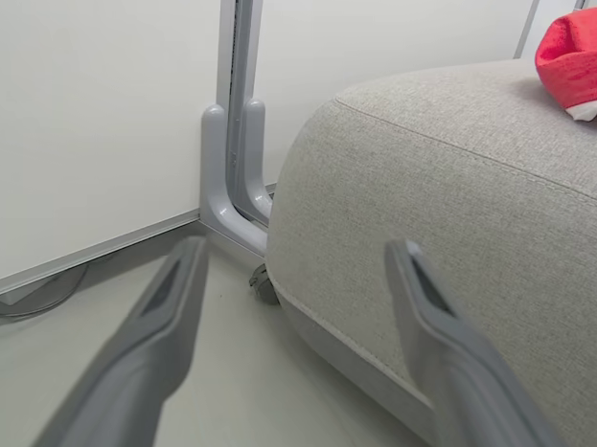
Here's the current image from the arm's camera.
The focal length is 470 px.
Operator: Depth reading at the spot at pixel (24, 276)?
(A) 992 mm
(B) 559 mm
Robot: B
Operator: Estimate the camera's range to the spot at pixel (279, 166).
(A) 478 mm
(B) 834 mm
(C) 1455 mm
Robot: B
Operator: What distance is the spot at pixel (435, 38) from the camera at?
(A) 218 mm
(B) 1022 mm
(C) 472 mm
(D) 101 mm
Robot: B
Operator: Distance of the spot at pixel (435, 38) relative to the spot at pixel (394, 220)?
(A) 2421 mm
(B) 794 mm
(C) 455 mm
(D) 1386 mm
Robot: B
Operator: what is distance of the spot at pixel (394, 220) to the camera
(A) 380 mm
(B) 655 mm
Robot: A
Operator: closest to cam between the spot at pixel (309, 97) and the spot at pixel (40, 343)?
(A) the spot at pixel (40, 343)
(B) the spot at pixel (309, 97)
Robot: A
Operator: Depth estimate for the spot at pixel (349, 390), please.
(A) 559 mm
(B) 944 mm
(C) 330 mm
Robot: A
